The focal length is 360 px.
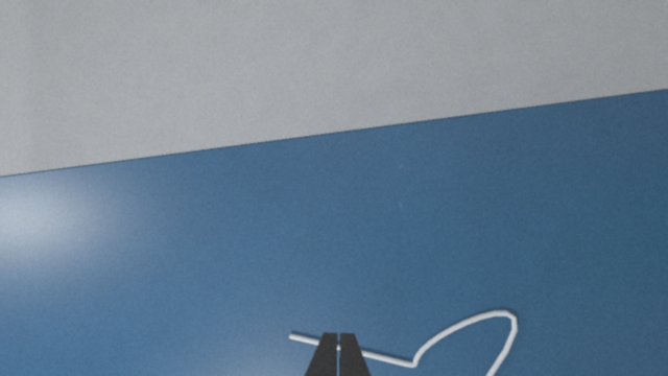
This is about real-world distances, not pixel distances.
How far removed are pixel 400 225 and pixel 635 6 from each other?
111.0cm

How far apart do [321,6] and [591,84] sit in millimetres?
752

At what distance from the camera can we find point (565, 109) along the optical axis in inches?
10.31

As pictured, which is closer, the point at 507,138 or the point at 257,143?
the point at 507,138

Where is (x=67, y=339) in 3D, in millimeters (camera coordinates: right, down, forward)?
(-215, 122, 292)

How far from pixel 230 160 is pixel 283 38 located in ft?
2.864

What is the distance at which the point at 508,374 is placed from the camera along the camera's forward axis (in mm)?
249

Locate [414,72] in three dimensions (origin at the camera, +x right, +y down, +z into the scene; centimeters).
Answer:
(22.2, -31.6, 99.6)

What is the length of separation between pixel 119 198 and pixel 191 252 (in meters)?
0.078

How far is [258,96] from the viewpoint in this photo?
1.047 m

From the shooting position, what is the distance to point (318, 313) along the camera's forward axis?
269mm

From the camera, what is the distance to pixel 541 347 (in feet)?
0.813

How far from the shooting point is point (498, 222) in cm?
26.0

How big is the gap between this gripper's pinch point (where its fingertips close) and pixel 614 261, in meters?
0.239

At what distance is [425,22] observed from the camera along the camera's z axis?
1.007 meters

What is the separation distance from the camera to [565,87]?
942 mm

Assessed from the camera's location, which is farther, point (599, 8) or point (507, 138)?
point (599, 8)

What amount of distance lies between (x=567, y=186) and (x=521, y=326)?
0.103 meters

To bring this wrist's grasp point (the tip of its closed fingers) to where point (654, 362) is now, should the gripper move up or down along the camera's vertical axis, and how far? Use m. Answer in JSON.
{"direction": "down", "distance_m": 0.069}

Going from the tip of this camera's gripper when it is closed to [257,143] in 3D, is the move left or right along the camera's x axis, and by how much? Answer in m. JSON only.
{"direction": "left", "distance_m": 0.062}

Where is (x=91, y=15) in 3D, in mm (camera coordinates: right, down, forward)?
(-767, -546, 1148)

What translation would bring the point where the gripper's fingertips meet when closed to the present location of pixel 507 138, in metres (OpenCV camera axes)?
(0.125, -0.082, 0.162)

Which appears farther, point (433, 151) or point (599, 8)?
point (599, 8)

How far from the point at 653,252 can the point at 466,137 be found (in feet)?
0.476

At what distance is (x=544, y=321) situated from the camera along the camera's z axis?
0.817 feet
